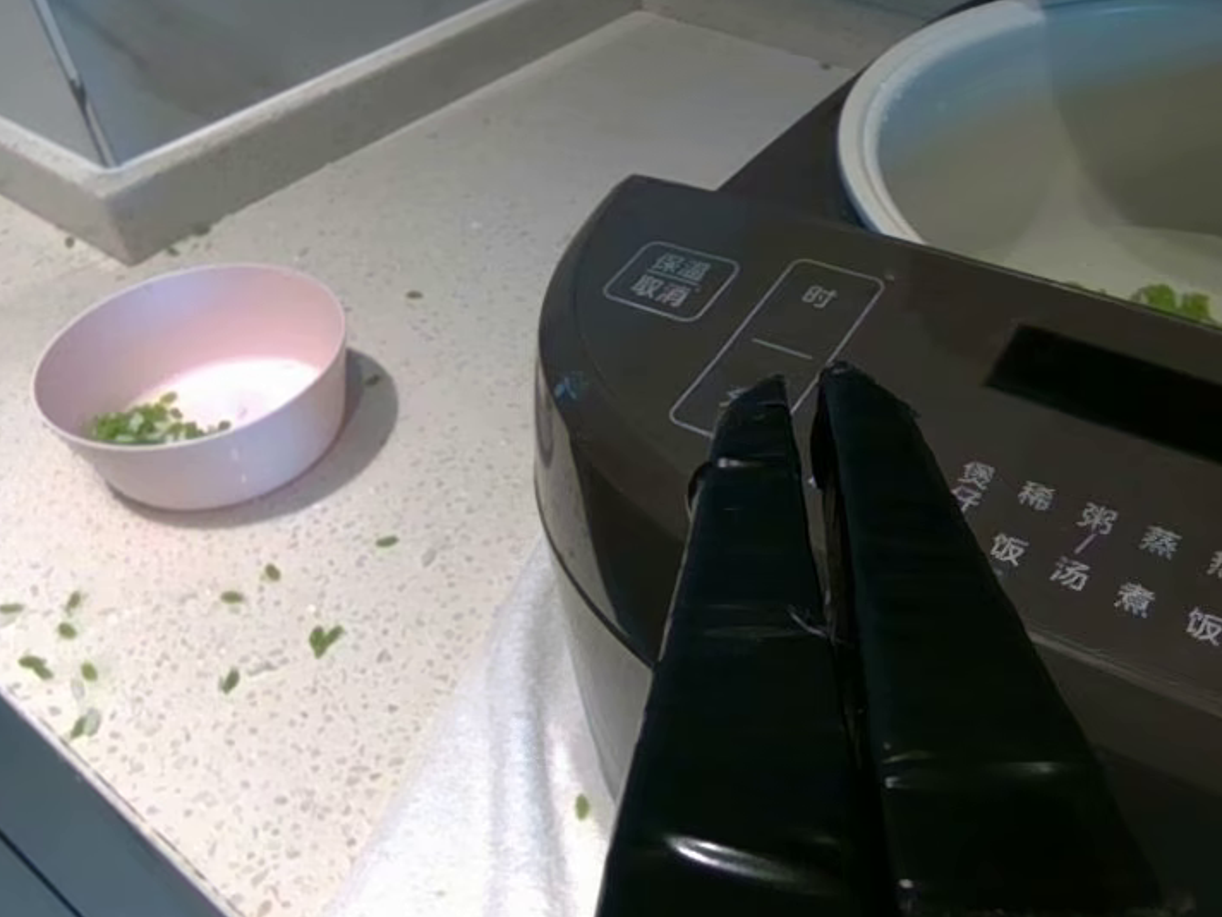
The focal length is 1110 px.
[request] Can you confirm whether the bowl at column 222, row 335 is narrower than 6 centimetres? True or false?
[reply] False.
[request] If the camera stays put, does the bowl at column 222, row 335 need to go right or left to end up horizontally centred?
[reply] right
